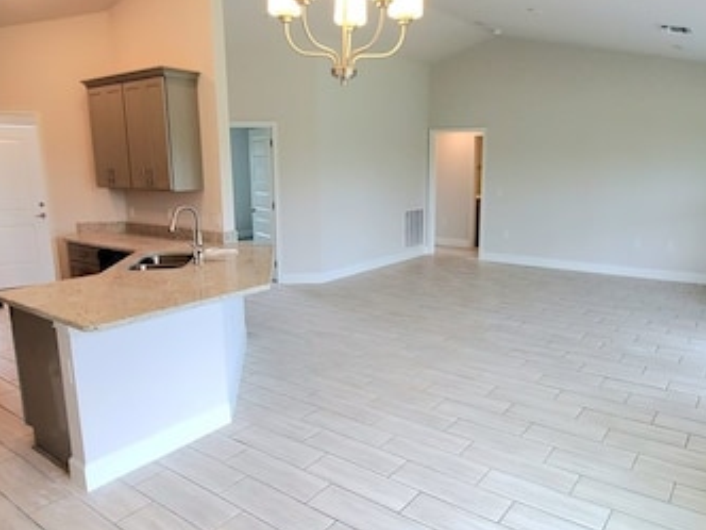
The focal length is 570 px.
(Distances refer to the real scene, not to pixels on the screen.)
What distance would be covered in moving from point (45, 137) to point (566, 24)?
511 cm

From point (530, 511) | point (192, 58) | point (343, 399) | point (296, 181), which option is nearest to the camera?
point (530, 511)

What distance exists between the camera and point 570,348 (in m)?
4.63

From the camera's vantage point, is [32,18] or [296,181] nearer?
[32,18]

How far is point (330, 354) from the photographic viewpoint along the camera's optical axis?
14.9ft

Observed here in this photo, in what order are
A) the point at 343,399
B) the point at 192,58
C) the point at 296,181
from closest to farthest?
the point at 343,399 → the point at 192,58 → the point at 296,181

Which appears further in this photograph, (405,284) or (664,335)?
(405,284)

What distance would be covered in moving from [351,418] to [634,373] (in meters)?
2.15

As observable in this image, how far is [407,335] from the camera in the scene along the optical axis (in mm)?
5000

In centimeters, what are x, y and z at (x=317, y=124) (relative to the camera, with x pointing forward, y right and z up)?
(671, -41, 166)

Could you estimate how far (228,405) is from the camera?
3.36m

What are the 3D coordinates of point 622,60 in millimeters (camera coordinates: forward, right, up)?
(6887, 3288, 2491)

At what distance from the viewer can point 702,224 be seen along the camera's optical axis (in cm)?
677

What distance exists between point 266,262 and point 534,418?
193 cm

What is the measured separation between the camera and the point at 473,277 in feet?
24.0

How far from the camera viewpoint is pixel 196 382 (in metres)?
3.15

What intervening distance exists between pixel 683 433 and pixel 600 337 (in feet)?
5.65

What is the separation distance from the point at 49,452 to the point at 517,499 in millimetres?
2410

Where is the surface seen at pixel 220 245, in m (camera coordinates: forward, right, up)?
(4.47, -1.05, 0.15)

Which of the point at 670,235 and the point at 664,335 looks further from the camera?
the point at 670,235

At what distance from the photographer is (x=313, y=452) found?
3057 millimetres

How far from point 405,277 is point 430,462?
443 cm

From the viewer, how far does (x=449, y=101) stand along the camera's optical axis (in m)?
8.29
